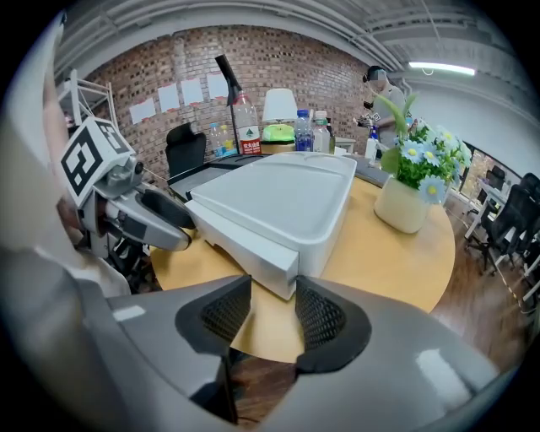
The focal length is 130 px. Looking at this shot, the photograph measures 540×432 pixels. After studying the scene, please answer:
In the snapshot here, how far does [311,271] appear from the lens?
113mm

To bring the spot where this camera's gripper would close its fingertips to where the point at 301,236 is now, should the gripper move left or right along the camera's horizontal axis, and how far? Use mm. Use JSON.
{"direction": "right", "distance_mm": 27}

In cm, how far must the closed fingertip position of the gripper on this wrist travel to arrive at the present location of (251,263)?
1.6

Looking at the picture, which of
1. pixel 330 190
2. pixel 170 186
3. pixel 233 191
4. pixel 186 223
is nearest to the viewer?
pixel 330 190

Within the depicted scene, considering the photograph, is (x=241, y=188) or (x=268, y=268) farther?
(x=241, y=188)

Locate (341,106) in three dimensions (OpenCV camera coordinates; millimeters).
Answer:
(1202, -1867, 1635)

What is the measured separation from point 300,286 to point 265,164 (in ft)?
0.724

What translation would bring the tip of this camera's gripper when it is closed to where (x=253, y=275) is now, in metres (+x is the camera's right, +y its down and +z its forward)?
(-0.012, 0.011, 0.019)

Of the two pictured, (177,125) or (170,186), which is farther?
(177,125)

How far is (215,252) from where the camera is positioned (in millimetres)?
185

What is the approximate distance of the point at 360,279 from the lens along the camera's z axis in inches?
4.97

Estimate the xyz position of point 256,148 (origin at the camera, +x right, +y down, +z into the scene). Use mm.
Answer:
(-64, -278, 499)

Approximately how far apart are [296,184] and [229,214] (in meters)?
0.089

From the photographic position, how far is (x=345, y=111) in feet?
5.612

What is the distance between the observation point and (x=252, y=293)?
0.132 meters

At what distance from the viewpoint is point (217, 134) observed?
1.752 ft

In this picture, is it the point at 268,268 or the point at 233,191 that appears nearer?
the point at 268,268

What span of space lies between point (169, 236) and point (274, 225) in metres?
0.119

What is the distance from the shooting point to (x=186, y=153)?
0.999 metres

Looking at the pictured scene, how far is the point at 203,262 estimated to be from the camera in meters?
0.170

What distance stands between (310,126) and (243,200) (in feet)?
1.358

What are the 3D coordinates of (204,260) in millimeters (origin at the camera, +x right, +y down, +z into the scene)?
(-101, 69, 174)

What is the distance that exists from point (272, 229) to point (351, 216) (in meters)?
0.197

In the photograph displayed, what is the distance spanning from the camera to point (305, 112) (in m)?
0.359

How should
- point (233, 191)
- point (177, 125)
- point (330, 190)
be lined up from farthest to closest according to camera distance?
point (177, 125), point (233, 191), point (330, 190)

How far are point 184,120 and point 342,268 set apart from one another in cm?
180.9

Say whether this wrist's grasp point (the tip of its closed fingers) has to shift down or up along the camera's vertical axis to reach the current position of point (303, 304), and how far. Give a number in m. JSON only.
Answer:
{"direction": "down", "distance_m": 0.025}
